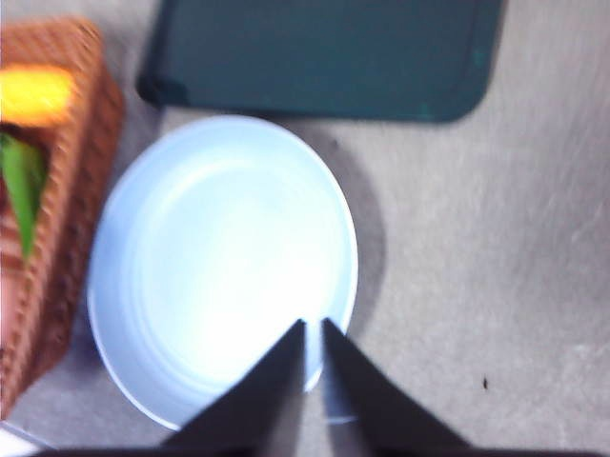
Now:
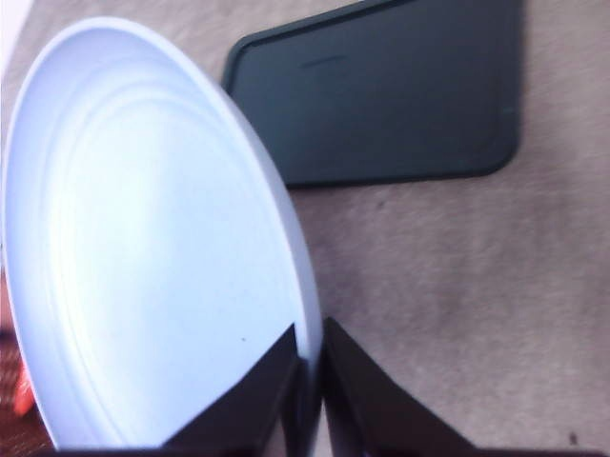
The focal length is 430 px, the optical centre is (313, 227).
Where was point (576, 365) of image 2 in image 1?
[499, 319]
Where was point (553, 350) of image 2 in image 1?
[480, 305]
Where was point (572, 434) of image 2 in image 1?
[485, 380]
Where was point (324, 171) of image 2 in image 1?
[277, 96]
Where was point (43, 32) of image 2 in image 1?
out of view
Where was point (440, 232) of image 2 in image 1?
[392, 179]
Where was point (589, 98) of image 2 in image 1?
[561, 53]
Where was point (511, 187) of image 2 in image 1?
[468, 139]
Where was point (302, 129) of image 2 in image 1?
[256, 42]
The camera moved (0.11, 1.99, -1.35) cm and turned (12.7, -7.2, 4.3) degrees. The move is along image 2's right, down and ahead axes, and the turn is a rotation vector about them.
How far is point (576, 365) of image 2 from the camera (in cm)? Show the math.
Same point in image 1: (499, 319)
Lens distortion: small
Without the rotation = (499, 319) rotated by (-12.7, 7.2, -4.3) degrees = (596, 417)
Shift in y = 417 - 365 = 52 px
Pixels from centre = 417 - 227 = 190 px
Depth = (focal length × move down - pixels from centre × move ahead) / shift = (430 × 1.99 - 190 × (-1.35)) / 52 = (855.7 - (-256.5)) / 52 = 1112.2 / 52 = 21.4 cm
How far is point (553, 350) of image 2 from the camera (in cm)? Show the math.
Same point in image 1: (480, 305)
Lens distortion: small
Without the rotation = (480, 305) rotated by (-12.7, 7.2, -4.3) degrees = (570, 401)
Shift in y = 401 - 350 = 51 px
Pixels from centre = 401 - 227 = 174 px
Depth = (focal length × move down - pixels from centre × move ahead) / shift = (430 × 1.99 - 174 × (-1.35)) / 51 = (855.7 - (-234.9)) / 51 = 1090.6 / 51 = 21.4 cm
